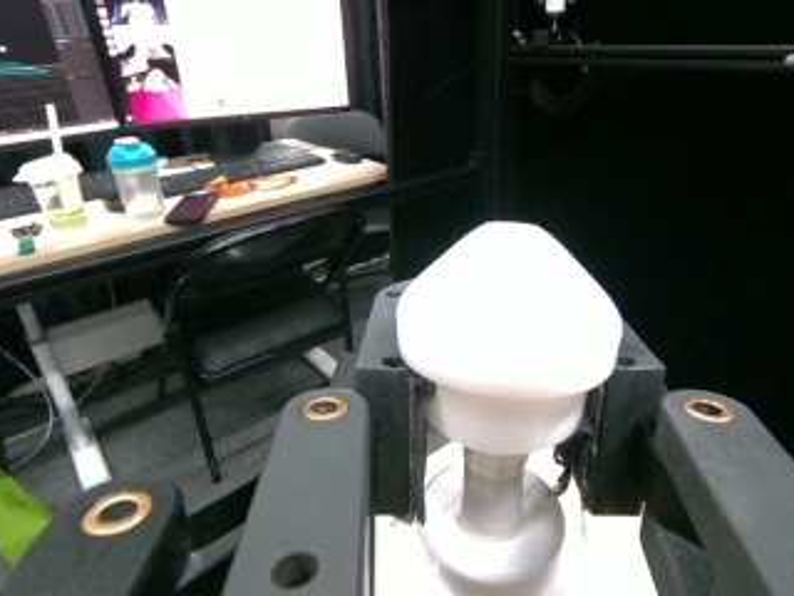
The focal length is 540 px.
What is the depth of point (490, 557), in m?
0.097
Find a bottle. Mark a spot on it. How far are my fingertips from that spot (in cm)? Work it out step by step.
Where the fingertips would meet: pixel (485, 334), depth ≈ 11.4 cm
Bottle: pixel (130, 155), depth ≈ 104.4 cm
Ahead = object depth - fingertip depth = 104.4 - 11.4 = 93.0 cm
Right of the fingertips ≈ -61.2 cm
Down from the fingertips ≈ -28.7 cm
Distance = √(ahead² + right² + down²) = √(93.0² + (-61.2)² + (-28.7)²) = 115.0 cm
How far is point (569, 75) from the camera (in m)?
1.246
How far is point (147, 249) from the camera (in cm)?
96.6
